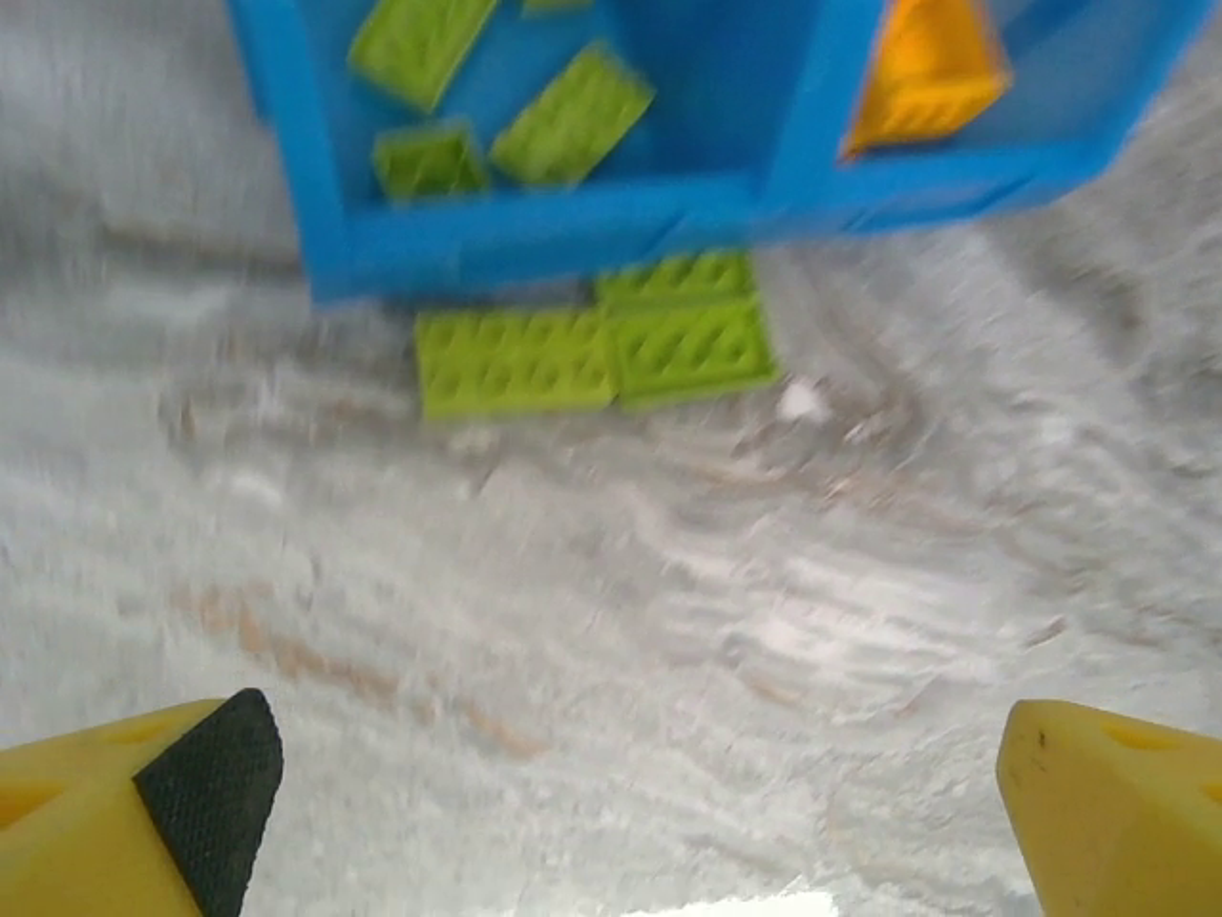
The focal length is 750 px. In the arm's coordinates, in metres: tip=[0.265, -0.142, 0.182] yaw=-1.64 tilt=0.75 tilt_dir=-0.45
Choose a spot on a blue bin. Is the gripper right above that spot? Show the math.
Blue bin: pixel (732, 161)
Spot straight below the gripper: (467, 680)
Offset right in the picture ≈ 0.072 m
Offset up in the picture ≈ 0.168 m
Picture right, in the arm's axes = (cos(yaw), sin(yaw)) = (cos(-1.64), sin(-1.64)) = (-0.069, -0.998)
Picture up, in the arm's axes = (-sin(yaw), cos(yaw)) = (0.998, -0.069)
Move = offset right × picture right + offset up × picture up = 0.072 × (-0.069, -0.998) + 0.168 × (0.998, -0.069) = (0.163, -0.083) m
Target = tip + move = (0.265, -0.142) + (0.163, -0.083) = (0.428, -0.225) m
Length of the move = √(0.163² + (-0.083)²) = 0.183 m
Lined up (within 0.02 m)? 0.183 ≥ 0.02, so no
